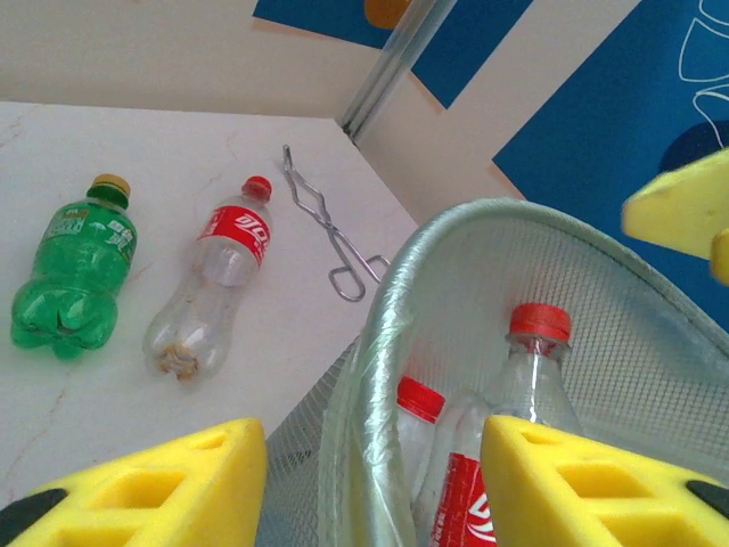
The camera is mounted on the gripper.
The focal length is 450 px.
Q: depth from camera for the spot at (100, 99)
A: 19.8 inches.
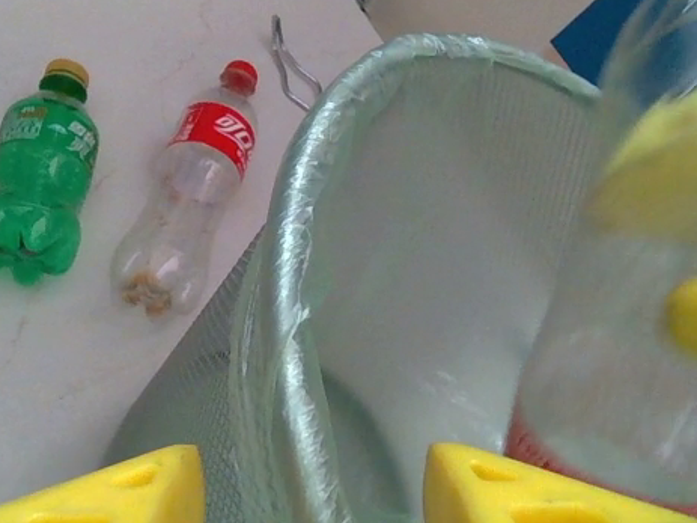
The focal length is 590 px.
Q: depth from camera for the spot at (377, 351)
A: 11.2 inches.
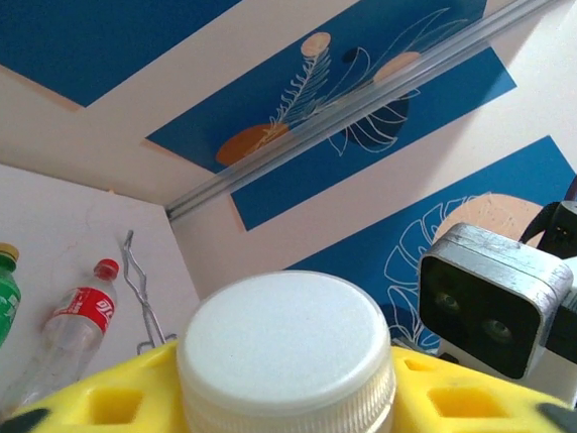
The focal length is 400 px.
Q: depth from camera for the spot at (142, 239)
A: 28.6 inches.
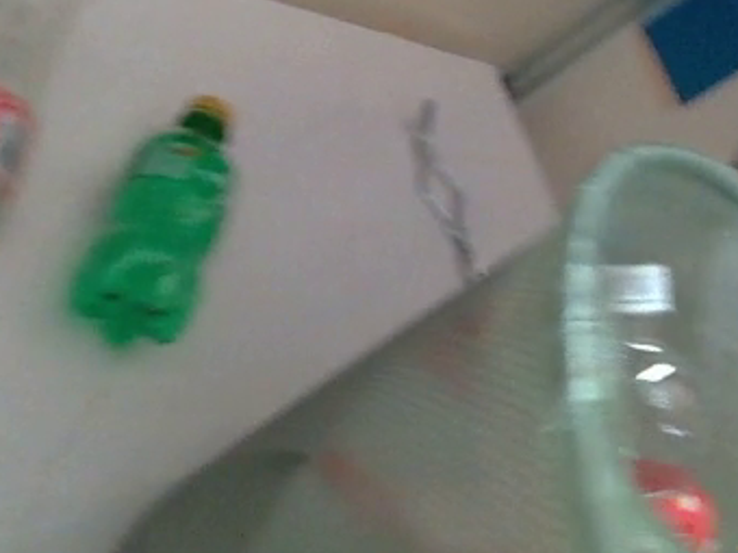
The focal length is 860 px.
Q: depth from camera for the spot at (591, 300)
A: 8.0 inches.
